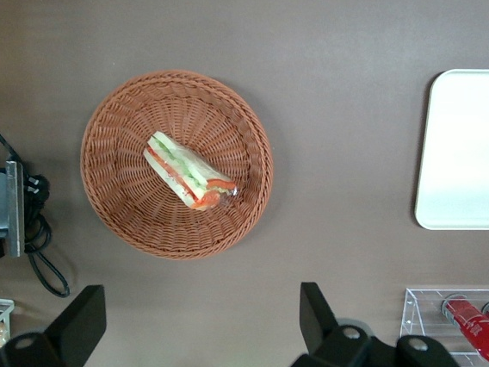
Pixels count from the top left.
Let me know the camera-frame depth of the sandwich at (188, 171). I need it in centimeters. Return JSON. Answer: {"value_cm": 48.6}
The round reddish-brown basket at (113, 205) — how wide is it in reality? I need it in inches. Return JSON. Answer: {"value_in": 11.8}
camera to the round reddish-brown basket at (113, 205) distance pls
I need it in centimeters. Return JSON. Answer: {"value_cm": 54.5}
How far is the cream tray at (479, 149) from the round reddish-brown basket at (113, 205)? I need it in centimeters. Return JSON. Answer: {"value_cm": 61.6}
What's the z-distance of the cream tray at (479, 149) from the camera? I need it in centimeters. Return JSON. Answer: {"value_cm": 55.7}
